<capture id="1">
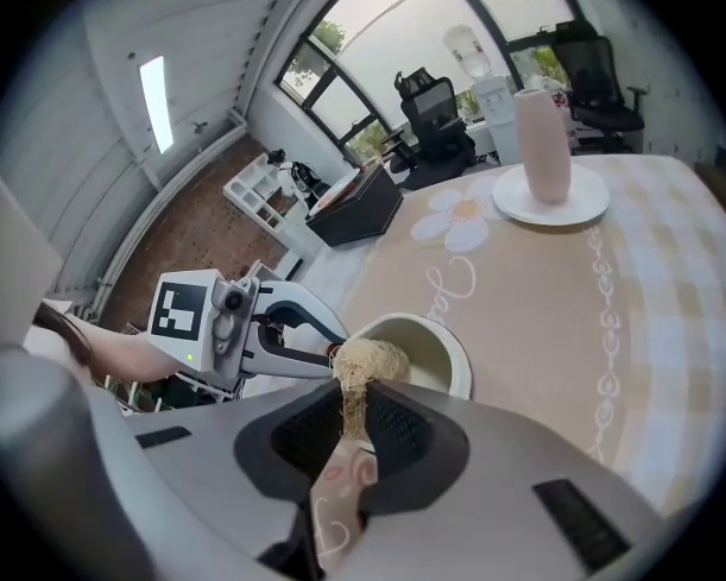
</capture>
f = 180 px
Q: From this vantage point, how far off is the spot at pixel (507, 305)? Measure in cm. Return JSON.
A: {"value_cm": 13.8}
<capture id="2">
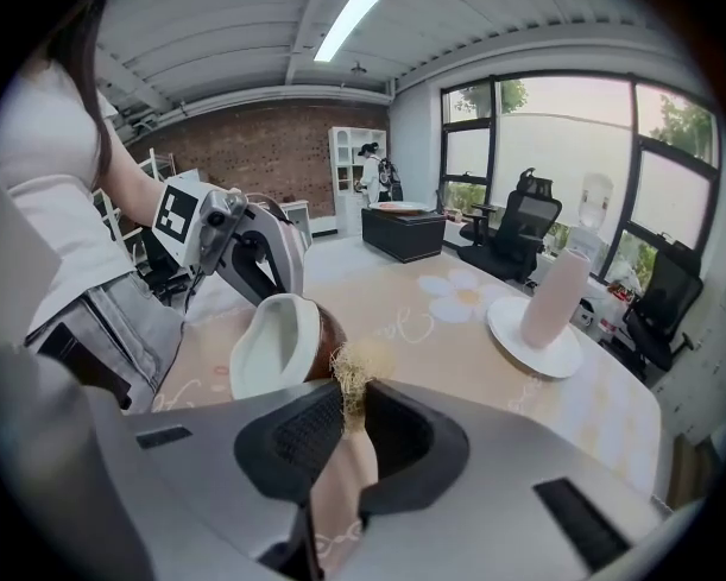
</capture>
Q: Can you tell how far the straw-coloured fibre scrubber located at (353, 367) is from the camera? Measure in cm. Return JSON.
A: {"value_cm": 10.1}
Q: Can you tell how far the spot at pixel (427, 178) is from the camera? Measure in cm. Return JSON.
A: {"value_cm": 253.3}
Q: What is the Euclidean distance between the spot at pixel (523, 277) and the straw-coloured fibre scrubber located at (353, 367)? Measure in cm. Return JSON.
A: {"value_cm": 155.4}
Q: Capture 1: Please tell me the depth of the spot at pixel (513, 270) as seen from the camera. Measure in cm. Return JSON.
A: {"value_cm": 14.9}
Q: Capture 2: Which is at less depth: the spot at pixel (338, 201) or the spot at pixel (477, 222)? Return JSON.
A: {"value": "spot at pixel (477, 222)"}
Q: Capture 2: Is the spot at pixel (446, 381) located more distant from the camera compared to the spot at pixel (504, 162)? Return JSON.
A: {"value": false}
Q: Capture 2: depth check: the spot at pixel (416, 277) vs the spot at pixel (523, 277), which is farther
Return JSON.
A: {"value": "spot at pixel (523, 277)"}
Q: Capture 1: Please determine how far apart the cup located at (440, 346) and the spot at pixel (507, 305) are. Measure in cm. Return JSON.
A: {"value_cm": 8.8}
